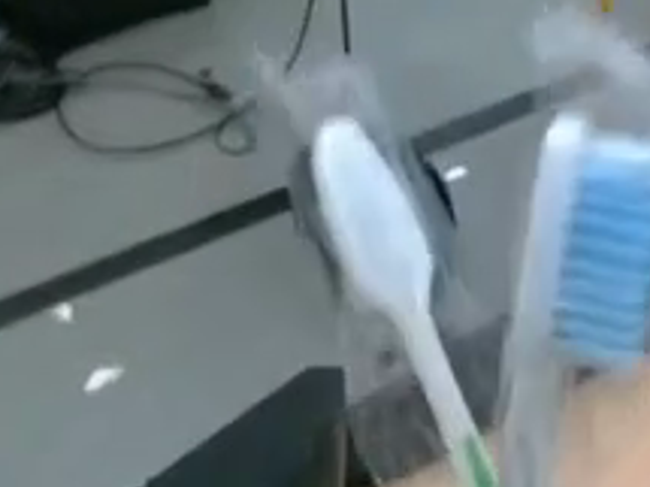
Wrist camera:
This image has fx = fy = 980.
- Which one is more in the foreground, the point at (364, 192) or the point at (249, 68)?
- the point at (364, 192)
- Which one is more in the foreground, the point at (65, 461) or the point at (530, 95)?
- the point at (65, 461)
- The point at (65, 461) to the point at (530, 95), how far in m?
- 1.12 m
